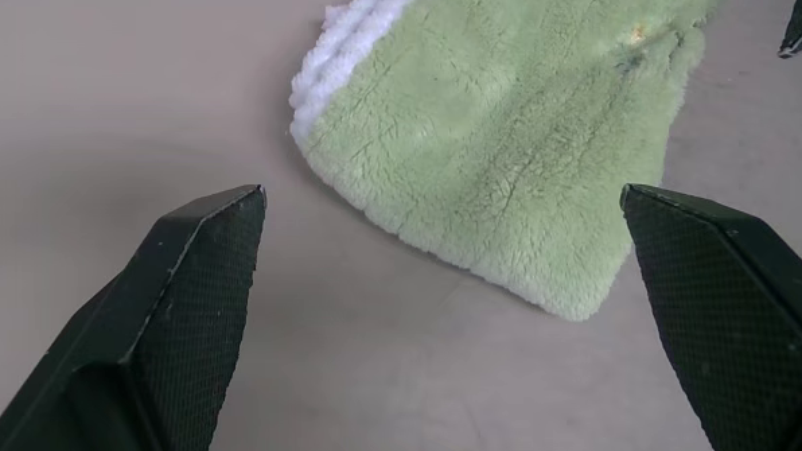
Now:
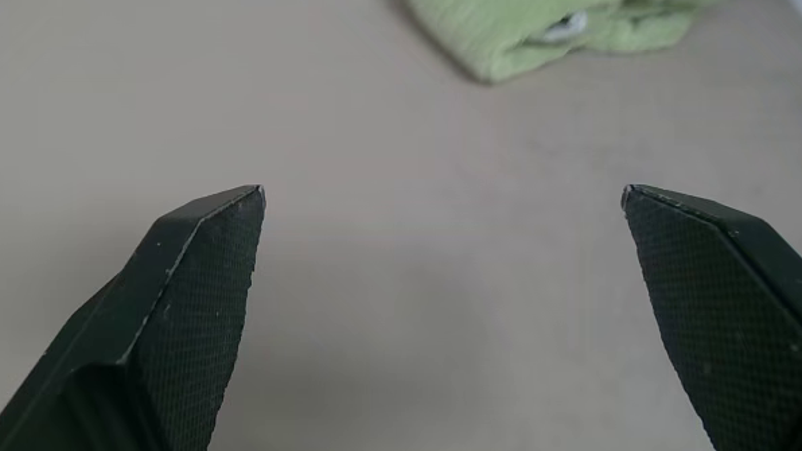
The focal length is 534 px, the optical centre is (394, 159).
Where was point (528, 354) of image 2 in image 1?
[460, 253]
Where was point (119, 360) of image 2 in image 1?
on the gripper
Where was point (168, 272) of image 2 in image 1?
on the gripper
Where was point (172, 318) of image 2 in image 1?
on the gripper
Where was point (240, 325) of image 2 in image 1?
on the gripper
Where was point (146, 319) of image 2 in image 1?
on the gripper
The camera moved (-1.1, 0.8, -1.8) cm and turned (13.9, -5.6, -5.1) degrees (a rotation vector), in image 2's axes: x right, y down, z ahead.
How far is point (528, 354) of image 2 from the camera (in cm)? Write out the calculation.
In image 1: (460, 253)
Lens distortion: small
Corrected for the turn = (460, 253) rotated by (-13.9, 5.6, 5.1) degrees = (506, 407)
Shift in y = 407 − 354 = 53 px
Pixels from centre = 407 − 159 = 248 px
Depth = (focal length × move down − pixels from centre × move ahead) ÷ shift = (534 × 0.8 − 248 × (-1.8)) ÷ 53 = (427.2 − (-446.4)) ÷ 53 = 873.6 ÷ 53 = 16.5 cm
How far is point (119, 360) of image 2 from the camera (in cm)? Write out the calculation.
In image 1: it moves with the camera, so can't triangulate
Depth by eye ≈ 5.6 cm
